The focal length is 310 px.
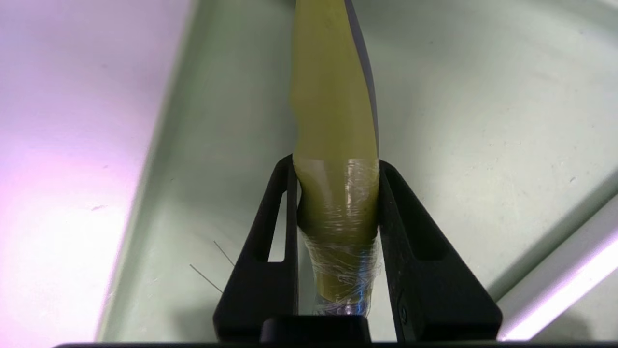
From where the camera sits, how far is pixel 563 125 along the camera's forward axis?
128 mm

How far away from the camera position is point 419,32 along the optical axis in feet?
0.39

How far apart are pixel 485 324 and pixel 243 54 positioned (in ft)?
0.40

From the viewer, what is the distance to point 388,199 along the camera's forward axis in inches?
5.15

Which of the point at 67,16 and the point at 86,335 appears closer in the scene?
the point at 67,16

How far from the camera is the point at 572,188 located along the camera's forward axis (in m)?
0.13

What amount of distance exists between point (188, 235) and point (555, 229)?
0.17 metres

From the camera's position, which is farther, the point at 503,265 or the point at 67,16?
the point at 503,265

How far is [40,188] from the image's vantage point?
0.14 metres

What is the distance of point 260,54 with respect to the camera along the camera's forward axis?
122 mm

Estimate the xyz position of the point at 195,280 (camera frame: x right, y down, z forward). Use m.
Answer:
(-0.054, 0.049, 0.147)

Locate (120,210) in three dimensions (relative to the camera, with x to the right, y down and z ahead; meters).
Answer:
(-0.085, 0.016, 0.139)

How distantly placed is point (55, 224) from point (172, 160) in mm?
66

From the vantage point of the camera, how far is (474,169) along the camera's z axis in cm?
13.2

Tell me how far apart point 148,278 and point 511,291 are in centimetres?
16.9

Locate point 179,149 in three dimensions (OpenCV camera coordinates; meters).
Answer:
(-0.054, -0.011, 0.131)

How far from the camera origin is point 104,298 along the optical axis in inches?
5.92

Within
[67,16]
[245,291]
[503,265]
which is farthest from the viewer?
[503,265]

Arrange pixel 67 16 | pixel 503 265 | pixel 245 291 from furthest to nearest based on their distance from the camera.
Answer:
1. pixel 503 265
2. pixel 67 16
3. pixel 245 291

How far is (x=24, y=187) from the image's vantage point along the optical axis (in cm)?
13.7

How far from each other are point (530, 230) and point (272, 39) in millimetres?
139

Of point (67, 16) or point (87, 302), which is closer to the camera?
point (67, 16)

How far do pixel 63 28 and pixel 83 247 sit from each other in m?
0.10
